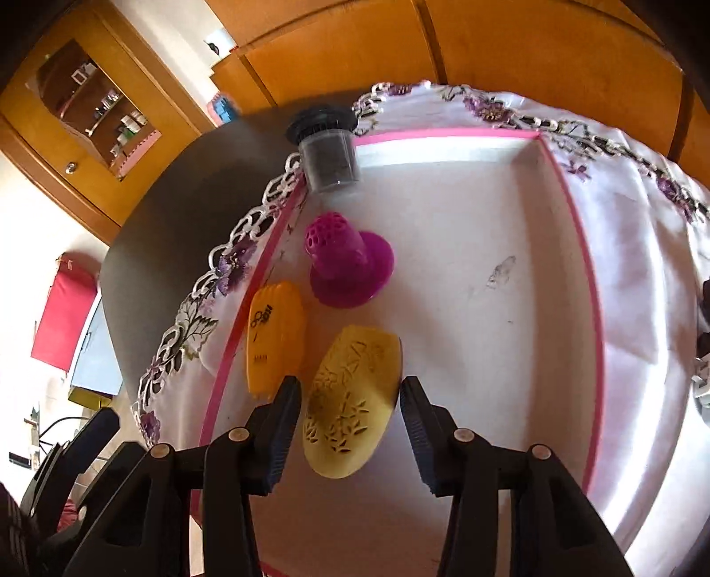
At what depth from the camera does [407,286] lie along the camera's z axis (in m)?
0.155

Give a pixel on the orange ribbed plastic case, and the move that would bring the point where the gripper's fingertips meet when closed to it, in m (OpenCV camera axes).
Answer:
(275,338), offset (-0.039, -0.022, 0.008)

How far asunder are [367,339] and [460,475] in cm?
7.4

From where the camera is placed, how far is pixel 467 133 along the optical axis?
16.2cm

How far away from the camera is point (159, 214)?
1.392 ft

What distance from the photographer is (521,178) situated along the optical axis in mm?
155

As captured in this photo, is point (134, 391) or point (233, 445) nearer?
point (233, 445)

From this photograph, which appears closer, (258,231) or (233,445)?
(233,445)

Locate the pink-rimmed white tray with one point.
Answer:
(594, 310)

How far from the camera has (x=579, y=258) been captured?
9.9 centimetres

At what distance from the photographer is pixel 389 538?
0.327 ft

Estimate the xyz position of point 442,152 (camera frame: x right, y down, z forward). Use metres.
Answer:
(0.075, -0.126, 0.183)

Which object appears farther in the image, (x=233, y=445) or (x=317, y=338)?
(x=317, y=338)

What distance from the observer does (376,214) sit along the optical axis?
0.188 metres

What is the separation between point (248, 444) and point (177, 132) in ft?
6.402

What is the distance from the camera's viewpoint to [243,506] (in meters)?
0.050

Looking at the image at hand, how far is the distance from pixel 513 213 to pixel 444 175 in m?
0.063

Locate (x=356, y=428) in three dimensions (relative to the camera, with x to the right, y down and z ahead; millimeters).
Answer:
(3, 49, 107)

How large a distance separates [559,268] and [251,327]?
180 millimetres
